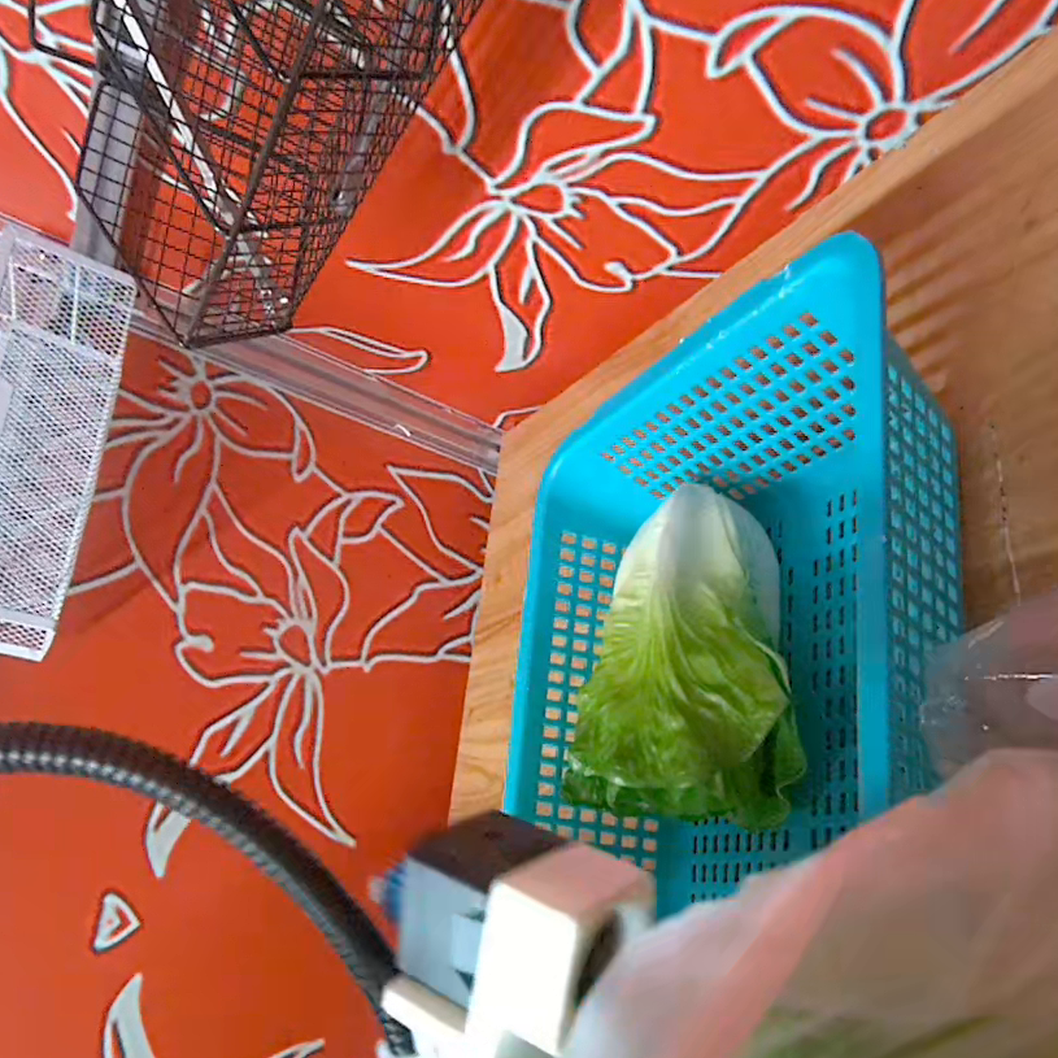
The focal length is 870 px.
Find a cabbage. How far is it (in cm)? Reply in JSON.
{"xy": [686, 747], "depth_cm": 41.8}
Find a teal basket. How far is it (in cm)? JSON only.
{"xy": [789, 410], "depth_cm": 45.4}
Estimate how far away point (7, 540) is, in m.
0.622
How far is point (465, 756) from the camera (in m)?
0.825
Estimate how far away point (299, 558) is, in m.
0.834
